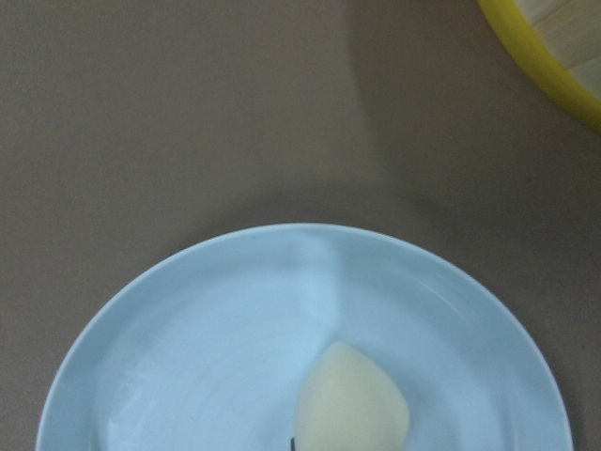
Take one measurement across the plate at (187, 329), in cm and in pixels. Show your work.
Real size: about 15.6 cm
Opposite edges: (79, 337), (530, 337)
Apparent size = 530 - 79 = 451 px
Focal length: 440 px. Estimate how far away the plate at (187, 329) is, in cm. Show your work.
Distance = focal length * real size / apparent size = 440 * 15.6 / 451 = 15.2 cm
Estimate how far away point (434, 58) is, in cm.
16.0
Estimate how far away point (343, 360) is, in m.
0.16
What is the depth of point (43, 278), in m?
0.17
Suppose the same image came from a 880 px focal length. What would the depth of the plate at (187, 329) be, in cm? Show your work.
Distance = focal length * real size / apparent size = 880 * 15.6 / 451 = 30.4 cm
